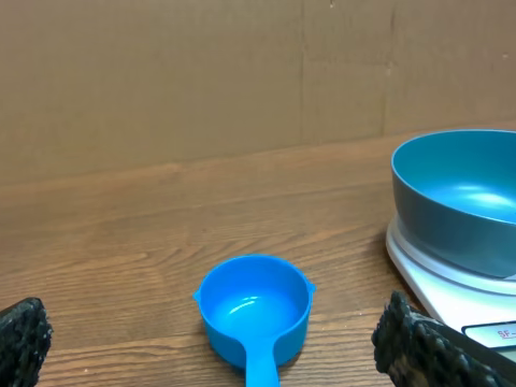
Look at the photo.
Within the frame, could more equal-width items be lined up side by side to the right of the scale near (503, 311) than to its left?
no
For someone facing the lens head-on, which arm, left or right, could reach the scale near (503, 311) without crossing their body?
left
